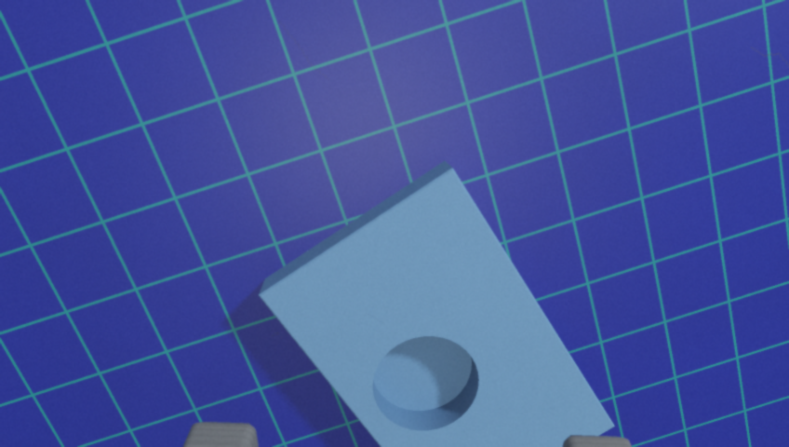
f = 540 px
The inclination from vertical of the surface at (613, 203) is 90°.
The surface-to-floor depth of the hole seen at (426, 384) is 0.010 m.
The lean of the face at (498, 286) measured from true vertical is 90°.
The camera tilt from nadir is 16°.
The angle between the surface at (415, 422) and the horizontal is 90°.
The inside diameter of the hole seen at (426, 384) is 0.032 m.
